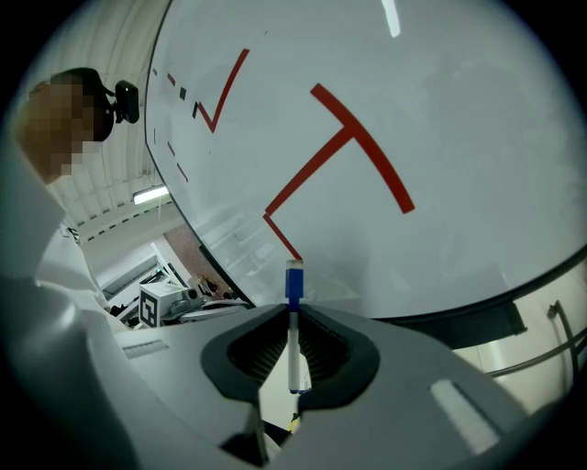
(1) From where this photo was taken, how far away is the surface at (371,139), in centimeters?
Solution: about 8.1 centimeters
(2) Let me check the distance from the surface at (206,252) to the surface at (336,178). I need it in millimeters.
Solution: about 479 millimeters
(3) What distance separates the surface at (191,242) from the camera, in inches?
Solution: about 158.2 inches
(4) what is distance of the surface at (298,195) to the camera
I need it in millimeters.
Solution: about 140 millimeters
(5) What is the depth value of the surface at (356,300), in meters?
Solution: about 0.172 meters
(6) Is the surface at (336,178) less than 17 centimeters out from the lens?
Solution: yep
